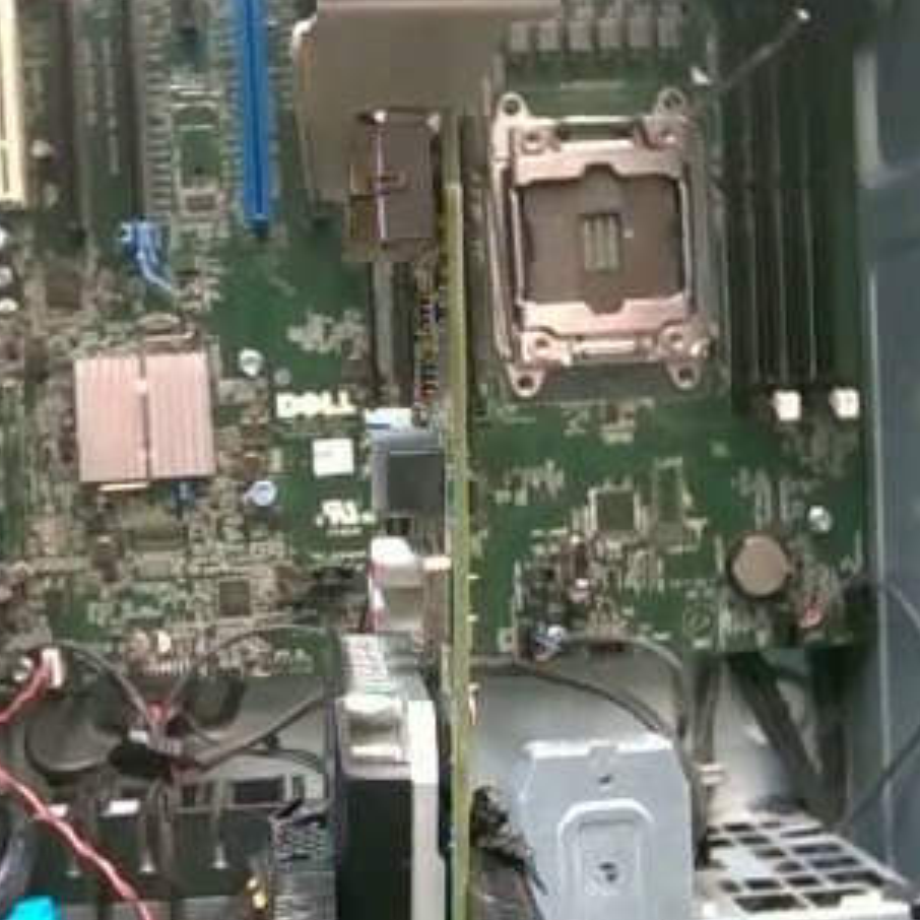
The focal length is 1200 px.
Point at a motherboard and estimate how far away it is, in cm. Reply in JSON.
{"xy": [208, 412], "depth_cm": 40.0}
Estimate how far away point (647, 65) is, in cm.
40.9
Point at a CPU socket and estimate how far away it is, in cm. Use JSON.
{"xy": [601, 193], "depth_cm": 40.7}
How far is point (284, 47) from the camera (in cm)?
40.2
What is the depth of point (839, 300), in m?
0.413
